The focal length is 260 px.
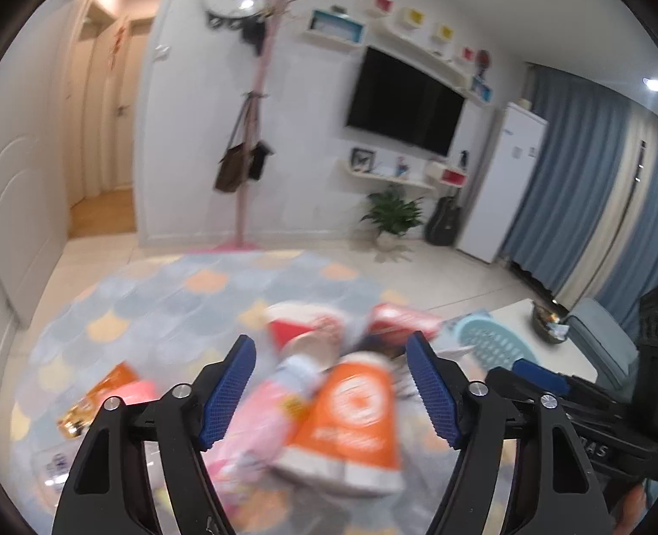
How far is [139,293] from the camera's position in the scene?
0.816 ft

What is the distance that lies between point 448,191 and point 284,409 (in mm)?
2634

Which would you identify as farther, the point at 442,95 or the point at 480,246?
the point at 480,246

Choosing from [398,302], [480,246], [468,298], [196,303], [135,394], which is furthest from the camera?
[480,246]

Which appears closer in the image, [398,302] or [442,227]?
[398,302]

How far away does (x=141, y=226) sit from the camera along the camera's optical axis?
1.394m

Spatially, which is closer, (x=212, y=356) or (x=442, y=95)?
(x=212, y=356)

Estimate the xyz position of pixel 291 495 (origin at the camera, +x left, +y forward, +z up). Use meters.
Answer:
(0.028, 0.135, -0.164)

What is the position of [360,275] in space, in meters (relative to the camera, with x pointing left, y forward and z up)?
(-0.046, 0.378, -0.011)

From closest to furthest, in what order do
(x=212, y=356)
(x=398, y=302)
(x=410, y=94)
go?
1. (x=212, y=356)
2. (x=398, y=302)
3. (x=410, y=94)

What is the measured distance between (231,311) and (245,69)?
1490 millimetres

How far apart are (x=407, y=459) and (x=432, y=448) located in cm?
2.9

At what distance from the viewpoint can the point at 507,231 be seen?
2192 millimetres

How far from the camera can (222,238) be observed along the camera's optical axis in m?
1.675

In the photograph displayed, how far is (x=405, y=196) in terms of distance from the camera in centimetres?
215.0

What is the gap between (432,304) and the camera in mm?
1658

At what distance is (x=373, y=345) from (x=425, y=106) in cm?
203.8

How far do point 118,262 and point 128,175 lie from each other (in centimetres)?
158.1

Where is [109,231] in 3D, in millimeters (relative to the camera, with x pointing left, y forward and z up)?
(1720, 1504, 285)

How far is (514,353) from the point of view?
1.568 ft

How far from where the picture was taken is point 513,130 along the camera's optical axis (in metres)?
1.756

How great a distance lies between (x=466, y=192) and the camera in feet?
7.994

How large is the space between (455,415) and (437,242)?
2689 mm
